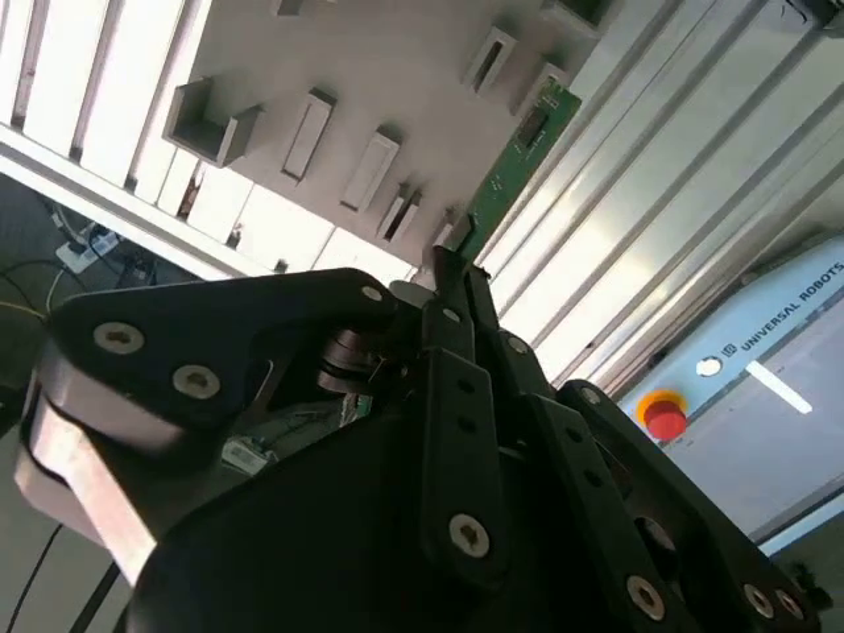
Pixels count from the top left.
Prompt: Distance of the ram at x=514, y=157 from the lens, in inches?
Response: 6.5 in

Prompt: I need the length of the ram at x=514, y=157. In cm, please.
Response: 5.7 cm

